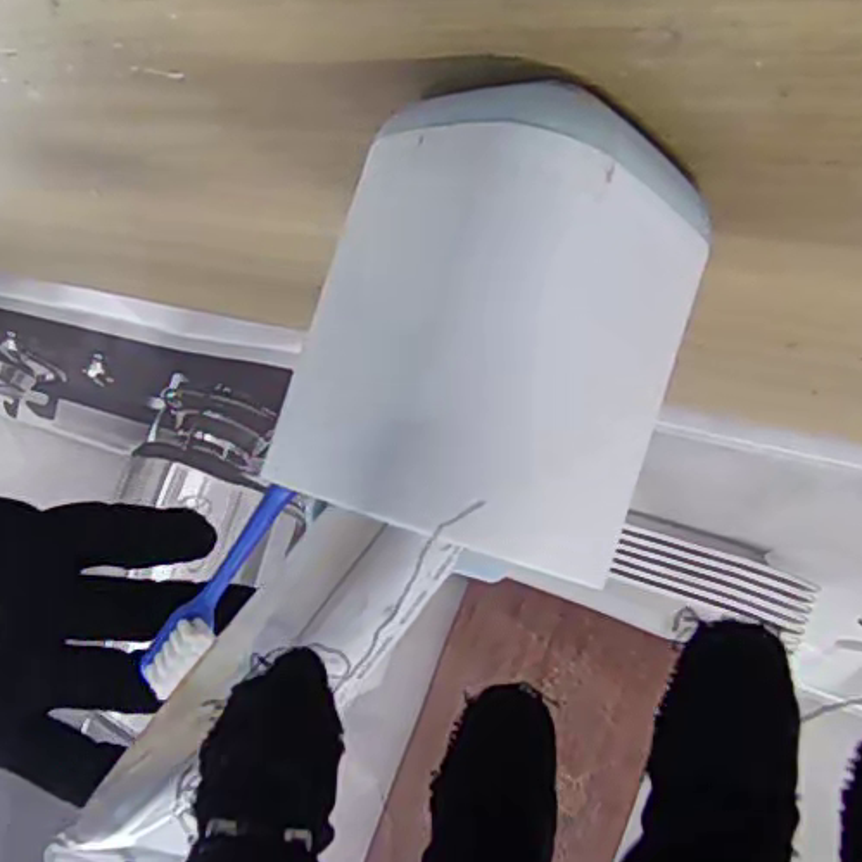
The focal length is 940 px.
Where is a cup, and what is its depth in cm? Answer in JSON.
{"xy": [503, 325], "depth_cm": 22.4}
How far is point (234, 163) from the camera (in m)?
0.378
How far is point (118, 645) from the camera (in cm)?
33.6
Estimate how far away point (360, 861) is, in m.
0.707
